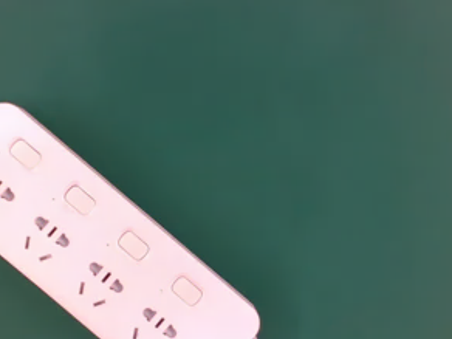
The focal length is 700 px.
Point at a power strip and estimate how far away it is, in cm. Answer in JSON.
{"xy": [14, 184], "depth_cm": 42.0}
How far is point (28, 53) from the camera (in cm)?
44.1
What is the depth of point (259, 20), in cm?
44.5
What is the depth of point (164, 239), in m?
0.42
